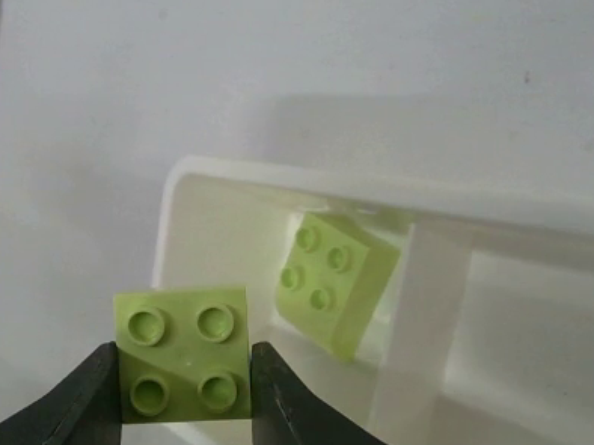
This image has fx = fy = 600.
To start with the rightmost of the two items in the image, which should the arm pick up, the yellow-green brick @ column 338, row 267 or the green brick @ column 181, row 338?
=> The yellow-green brick.
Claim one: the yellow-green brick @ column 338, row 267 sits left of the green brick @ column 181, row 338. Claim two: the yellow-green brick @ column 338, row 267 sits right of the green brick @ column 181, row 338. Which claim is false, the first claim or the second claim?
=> The first claim.
